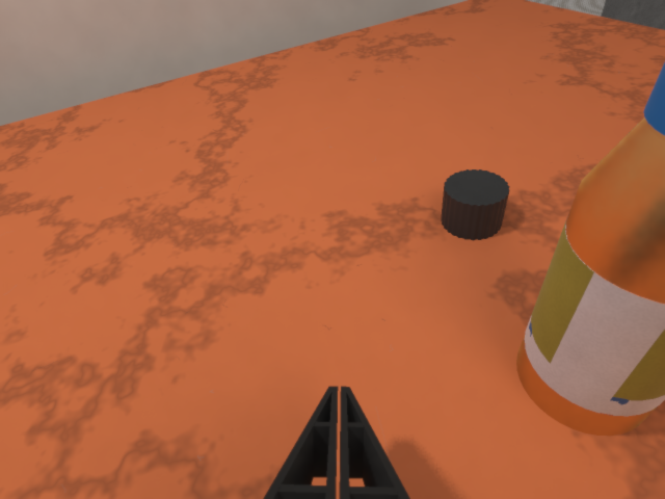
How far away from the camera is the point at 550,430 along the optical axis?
136mm

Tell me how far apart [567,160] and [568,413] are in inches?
6.71

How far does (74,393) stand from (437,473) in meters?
0.147

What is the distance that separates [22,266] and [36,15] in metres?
0.326

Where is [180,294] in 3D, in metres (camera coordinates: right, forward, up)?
(-0.076, 0.201, -0.023)

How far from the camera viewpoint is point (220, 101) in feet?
1.231

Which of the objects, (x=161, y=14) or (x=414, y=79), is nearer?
(x=414, y=79)

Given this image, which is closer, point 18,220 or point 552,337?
point 552,337

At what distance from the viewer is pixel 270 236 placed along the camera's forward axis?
0.226m

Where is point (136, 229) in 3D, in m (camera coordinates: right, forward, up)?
(-0.119, 0.245, 0.012)

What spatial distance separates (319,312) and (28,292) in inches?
6.28

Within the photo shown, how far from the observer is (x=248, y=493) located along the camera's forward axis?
0.133 m

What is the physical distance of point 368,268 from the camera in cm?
20.0

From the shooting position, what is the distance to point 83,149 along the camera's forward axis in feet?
1.098

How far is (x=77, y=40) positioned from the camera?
1.421ft

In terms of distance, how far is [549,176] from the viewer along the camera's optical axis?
0.237 m

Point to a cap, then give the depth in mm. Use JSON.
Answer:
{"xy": [474, 204], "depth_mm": 191}

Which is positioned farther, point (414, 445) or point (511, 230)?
point (511, 230)

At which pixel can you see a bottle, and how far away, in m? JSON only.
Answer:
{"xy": [606, 292], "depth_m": 0.097}
